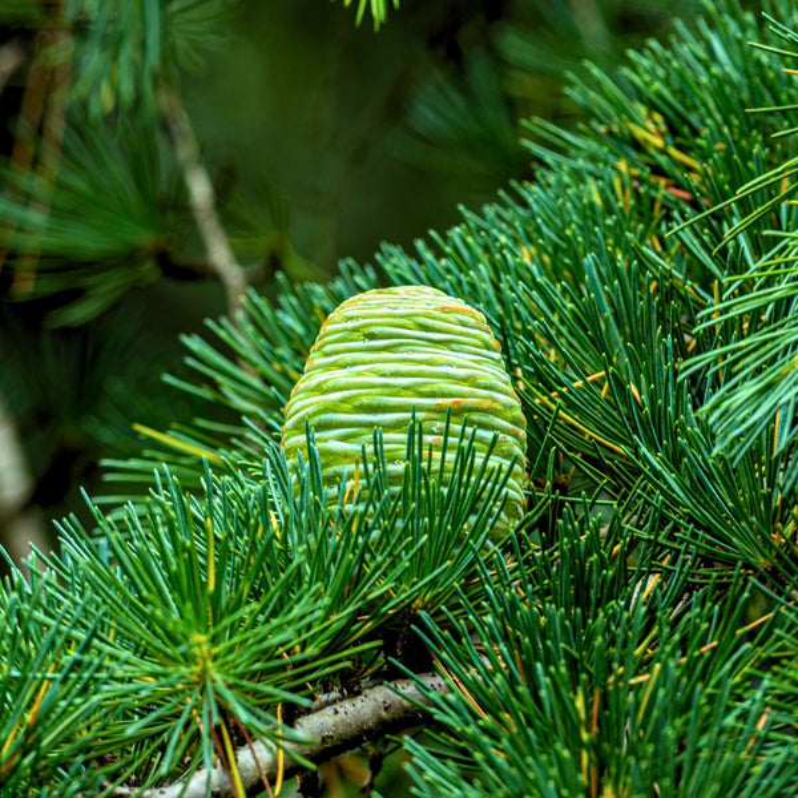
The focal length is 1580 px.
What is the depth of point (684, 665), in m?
0.287
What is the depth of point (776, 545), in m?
0.304
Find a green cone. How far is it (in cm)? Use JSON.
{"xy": [407, 382], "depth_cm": 31.9}
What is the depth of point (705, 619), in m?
0.293
